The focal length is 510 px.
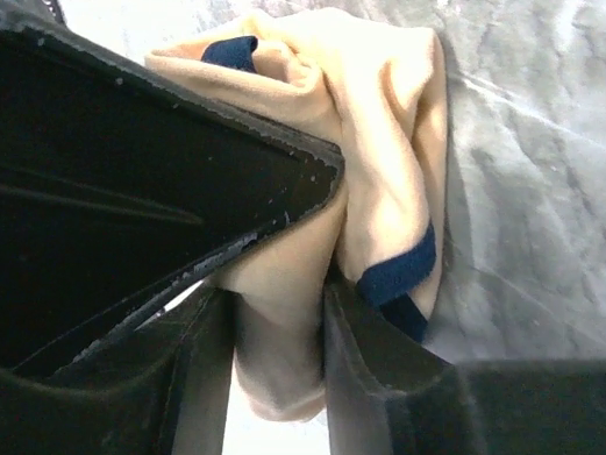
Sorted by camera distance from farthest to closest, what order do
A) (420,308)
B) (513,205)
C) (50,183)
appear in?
(420,308)
(513,205)
(50,183)

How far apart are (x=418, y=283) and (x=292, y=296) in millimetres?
28

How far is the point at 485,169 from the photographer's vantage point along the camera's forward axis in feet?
0.32

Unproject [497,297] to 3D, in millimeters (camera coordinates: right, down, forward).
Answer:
(42, 15, 109)

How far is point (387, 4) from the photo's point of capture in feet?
0.32

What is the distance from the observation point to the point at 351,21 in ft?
0.34

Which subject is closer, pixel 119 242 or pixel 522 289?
pixel 119 242

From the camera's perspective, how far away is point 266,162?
98mm

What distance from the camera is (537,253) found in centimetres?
9.7

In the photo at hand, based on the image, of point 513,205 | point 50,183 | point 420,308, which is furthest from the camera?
point 420,308

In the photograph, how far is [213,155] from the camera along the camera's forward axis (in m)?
0.09

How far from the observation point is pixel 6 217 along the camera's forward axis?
0.07m

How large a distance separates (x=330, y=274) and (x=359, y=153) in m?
0.04

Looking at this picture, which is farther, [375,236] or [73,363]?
[375,236]

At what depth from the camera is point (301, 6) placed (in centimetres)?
11.6

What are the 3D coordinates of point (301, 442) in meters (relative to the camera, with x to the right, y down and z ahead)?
(-0.001, 0.095, 0.225)

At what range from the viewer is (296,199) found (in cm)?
10.5

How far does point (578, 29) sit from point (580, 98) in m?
0.01

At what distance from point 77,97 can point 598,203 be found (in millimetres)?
84

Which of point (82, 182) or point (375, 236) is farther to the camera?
point (375, 236)

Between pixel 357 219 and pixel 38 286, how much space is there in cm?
6.4

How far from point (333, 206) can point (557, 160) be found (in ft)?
0.15

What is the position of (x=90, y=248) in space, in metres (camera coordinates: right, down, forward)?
(-0.033, 0.003, 0.079)
